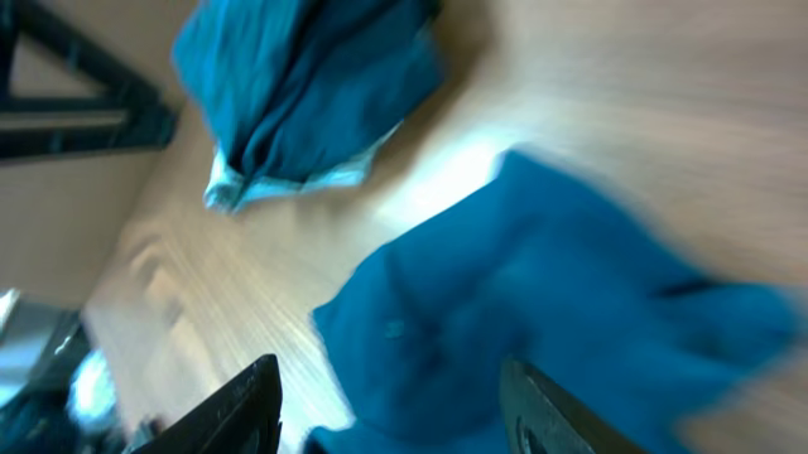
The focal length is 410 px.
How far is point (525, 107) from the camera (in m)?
0.32
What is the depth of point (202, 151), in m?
0.64
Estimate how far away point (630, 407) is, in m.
0.20
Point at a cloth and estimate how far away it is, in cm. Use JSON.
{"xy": [307, 71], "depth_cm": 34.6}
